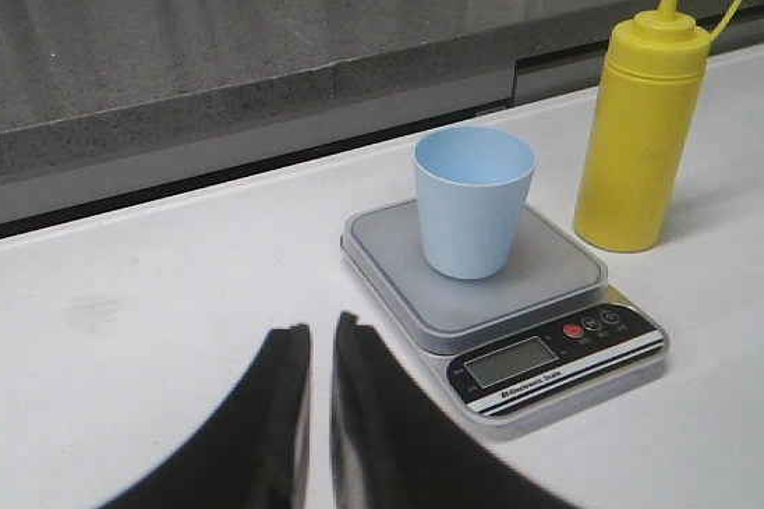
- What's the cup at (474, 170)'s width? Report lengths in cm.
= 6.4
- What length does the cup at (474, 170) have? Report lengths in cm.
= 10.0
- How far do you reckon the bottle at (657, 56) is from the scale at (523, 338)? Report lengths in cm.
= 19.9
